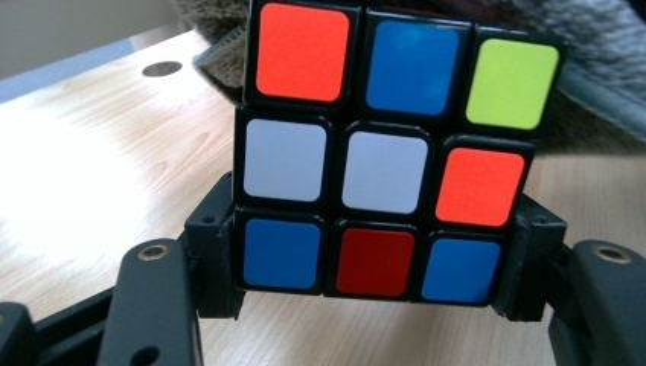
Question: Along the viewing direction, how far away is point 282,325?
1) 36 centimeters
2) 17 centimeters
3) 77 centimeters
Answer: 2

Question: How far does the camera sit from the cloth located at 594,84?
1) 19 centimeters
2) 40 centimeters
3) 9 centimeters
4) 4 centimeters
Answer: 3

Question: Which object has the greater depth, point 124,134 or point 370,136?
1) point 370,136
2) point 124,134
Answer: 2

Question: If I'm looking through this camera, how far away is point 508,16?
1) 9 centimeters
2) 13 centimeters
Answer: 1

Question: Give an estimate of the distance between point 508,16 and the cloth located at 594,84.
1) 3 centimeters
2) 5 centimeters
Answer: 1

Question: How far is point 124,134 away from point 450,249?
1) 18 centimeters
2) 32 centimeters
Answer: 2

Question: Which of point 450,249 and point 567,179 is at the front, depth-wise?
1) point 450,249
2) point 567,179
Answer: 1

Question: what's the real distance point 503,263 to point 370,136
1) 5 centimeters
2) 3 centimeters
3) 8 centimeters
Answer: 1

